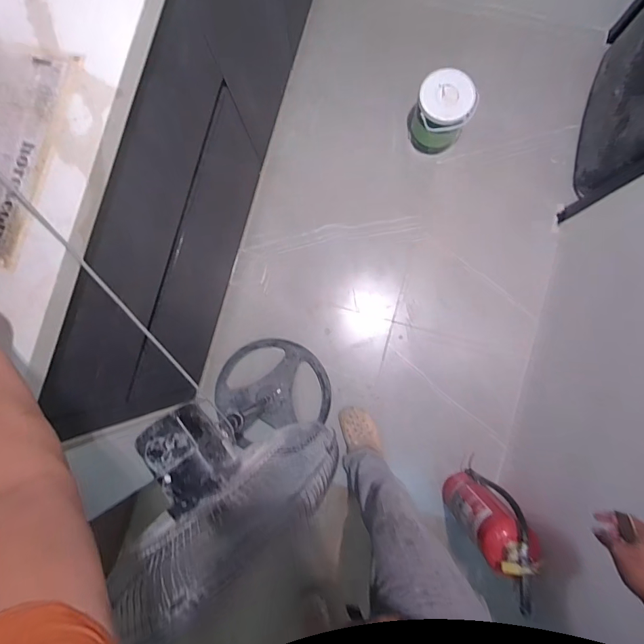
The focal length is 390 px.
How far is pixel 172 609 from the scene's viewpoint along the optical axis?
1.390ft

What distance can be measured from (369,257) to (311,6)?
1.04 metres

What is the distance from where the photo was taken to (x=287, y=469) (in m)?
1.30

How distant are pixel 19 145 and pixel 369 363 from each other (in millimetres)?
1111

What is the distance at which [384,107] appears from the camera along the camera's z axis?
1.37 meters

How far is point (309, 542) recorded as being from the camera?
133.2 centimetres

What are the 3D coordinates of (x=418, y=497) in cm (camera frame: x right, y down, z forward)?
(33.6, 61.3, 134.2)

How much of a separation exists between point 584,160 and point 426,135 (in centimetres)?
54.4

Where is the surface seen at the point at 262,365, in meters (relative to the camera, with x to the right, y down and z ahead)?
(-0.204, 0.148, 1.328)

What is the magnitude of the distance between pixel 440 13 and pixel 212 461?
1.71 meters

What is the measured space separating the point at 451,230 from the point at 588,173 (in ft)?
1.52

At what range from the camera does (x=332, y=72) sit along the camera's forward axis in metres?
1.46

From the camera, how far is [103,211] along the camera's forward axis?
1.995ft

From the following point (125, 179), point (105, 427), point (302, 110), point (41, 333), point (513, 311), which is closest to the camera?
point (41, 333)

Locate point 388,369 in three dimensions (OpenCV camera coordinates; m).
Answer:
(0.237, 0.169, 1.379)

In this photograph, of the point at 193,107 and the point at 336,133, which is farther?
the point at 336,133

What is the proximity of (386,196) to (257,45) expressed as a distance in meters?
0.60

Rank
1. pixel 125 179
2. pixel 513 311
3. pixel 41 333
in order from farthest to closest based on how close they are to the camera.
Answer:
pixel 513 311
pixel 125 179
pixel 41 333

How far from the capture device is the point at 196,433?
0.60 meters

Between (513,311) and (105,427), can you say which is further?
(513,311)

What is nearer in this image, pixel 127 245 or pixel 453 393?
pixel 127 245

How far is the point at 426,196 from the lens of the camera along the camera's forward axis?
54.55 inches

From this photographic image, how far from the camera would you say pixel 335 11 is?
1.52 meters
